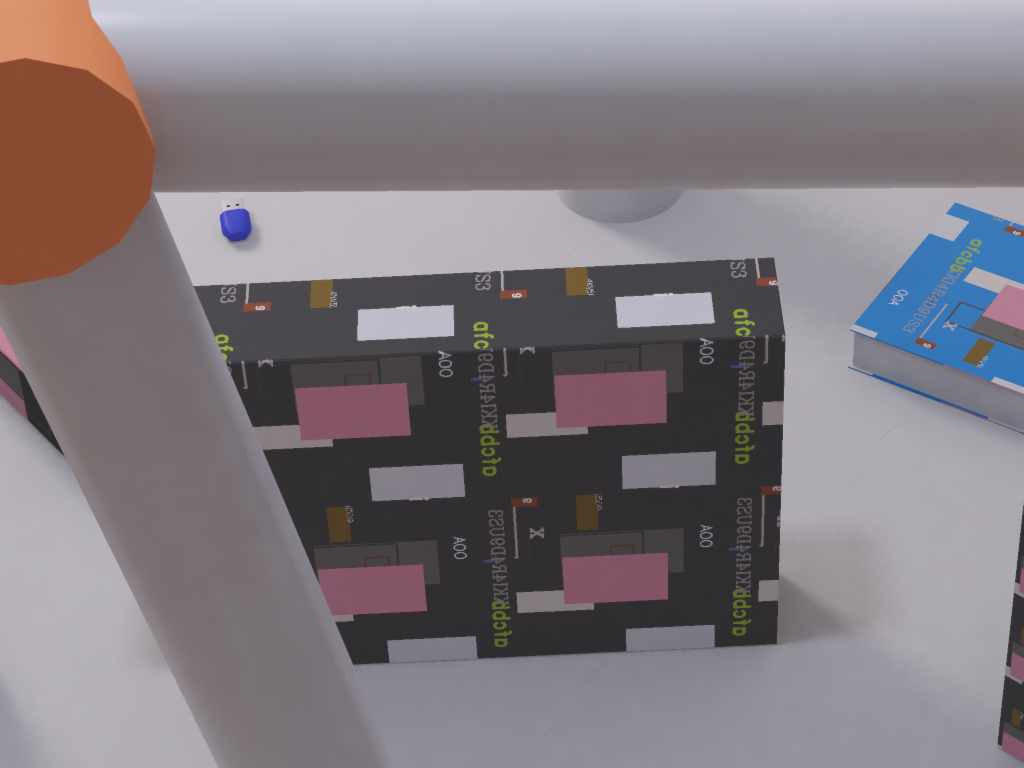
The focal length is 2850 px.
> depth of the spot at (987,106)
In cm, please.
85.8
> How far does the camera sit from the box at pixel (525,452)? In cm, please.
125.9
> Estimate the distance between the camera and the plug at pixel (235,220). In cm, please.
158.8
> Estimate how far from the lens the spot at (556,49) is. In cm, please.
82.6
